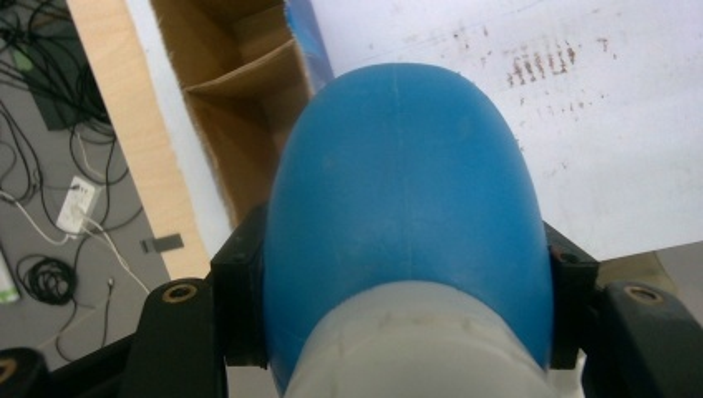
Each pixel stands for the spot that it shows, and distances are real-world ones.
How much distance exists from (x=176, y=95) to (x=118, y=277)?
1.133 m

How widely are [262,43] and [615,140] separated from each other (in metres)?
0.414

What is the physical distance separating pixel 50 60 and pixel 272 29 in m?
1.128

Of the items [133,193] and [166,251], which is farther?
[133,193]

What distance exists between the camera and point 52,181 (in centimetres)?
125.8

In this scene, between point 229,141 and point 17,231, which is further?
point 17,231

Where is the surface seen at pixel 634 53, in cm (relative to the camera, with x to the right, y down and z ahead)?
(29.9, -15.5, 37.9)

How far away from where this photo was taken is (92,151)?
1.210 m

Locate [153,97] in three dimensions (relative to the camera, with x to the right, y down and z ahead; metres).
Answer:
(-0.260, -0.135, 0.469)

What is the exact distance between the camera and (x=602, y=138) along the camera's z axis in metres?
0.398

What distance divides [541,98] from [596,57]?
6.8 cm

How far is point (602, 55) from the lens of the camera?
38.2 centimetres

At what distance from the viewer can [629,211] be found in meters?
0.408

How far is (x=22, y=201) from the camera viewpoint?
129.4cm

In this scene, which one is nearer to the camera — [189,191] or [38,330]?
[189,191]

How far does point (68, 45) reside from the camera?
1.100m

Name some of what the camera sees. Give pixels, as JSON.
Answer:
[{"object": "blue bottle", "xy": [407, 189]}]

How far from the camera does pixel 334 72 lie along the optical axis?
16.53 inches
